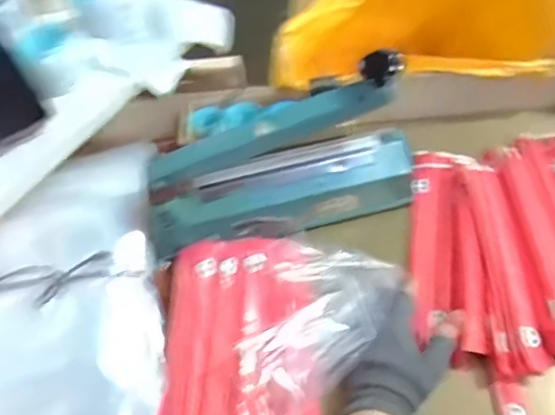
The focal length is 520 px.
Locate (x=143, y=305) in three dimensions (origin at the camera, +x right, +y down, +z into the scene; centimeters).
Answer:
(-13.7, 10.0, 52.8)

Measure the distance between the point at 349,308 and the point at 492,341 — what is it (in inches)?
5.58

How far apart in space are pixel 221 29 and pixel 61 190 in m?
0.297

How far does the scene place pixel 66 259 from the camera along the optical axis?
21.23 inches

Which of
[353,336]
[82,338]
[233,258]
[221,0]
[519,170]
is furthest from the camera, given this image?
[221,0]

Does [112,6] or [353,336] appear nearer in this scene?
[353,336]

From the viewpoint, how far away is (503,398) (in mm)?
491

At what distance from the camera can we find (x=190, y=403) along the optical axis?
468mm

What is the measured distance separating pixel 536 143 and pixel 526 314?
245 mm

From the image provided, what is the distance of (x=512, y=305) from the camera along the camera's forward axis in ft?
1.663

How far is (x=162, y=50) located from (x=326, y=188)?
27.2cm

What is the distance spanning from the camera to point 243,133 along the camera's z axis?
0.521m

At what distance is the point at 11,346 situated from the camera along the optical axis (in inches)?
19.37

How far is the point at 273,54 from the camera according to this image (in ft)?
2.210

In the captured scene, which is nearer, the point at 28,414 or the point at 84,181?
the point at 28,414

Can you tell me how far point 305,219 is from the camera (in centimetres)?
62.3

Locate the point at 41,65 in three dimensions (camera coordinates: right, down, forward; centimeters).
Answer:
(-25.6, -15.4, 55.9)

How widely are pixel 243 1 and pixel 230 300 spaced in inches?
55.42

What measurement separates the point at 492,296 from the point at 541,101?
0.309 metres

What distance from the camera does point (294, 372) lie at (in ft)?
1.532

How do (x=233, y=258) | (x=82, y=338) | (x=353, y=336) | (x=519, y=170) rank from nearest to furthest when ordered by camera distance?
(x=353, y=336) < (x=82, y=338) < (x=233, y=258) < (x=519, y=170)

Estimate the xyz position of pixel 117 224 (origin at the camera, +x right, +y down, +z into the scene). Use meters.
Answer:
(-0.178, 0.019, 0.572)

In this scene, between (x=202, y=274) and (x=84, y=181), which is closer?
(x=202, y=274)
